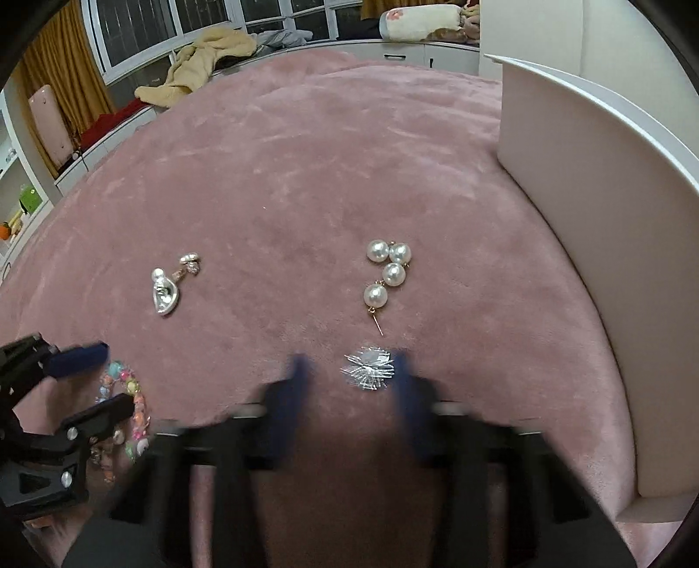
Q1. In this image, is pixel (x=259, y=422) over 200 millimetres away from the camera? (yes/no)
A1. No.

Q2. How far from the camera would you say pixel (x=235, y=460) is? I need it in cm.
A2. 5.9 centimetres.

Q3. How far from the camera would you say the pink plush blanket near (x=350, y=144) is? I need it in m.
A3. 0.206 metres.

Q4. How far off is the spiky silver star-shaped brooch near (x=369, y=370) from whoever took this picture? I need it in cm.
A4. 10.6 centimetres.

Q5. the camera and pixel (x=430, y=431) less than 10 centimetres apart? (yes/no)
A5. Yes.

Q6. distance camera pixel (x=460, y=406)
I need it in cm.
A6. 8.5 centimetres.

